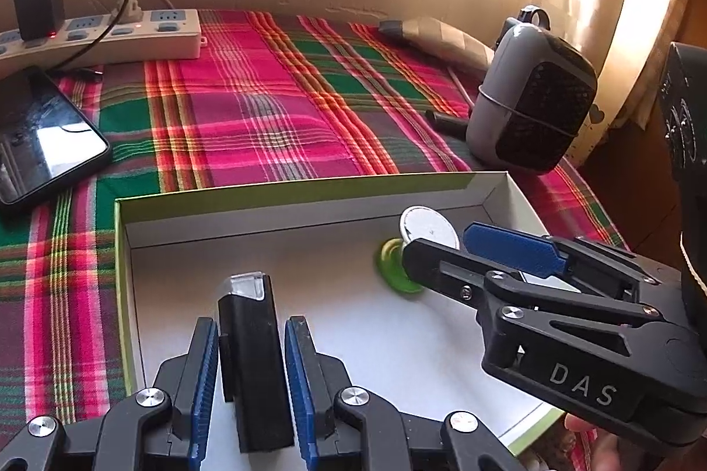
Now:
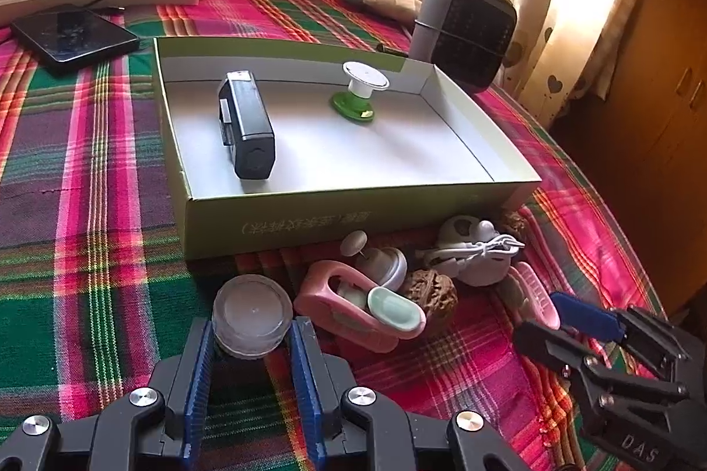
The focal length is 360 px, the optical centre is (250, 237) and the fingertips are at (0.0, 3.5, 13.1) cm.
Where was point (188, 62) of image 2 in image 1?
[168, 224]
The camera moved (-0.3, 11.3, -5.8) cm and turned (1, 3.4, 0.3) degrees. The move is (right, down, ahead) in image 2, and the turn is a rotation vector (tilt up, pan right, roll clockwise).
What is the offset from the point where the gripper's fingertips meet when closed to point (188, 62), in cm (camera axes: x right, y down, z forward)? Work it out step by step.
In image 1: (168, 224)
Lens distortion: too large to triangulate
Estimated depth ≈ 21.6 cm
Right of the camera ≈ -4.1 cm
Down from the camera ≈ -11.6 cm
From the fingertips = (right, down, depth) − fingertips = (-4.1, -11.6, 21.6) − (0.0, 3.5, 13.1) = (-4.1, -15.1, 8.5) cm
If I closed now, would that point be between the fingertips? no
